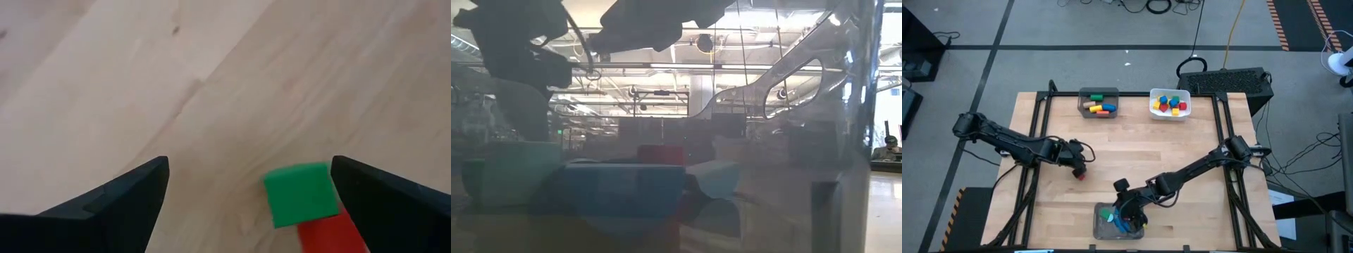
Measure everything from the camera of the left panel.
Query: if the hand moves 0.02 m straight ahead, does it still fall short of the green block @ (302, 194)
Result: No.
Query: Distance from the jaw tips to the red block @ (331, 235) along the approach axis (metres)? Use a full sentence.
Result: Depth-wise, along the approach, the red block @ (331, 235) lies in front of the fingers by 0.006 m.
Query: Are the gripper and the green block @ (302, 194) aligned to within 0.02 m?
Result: No.
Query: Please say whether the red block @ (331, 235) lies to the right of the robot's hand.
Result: Yes.
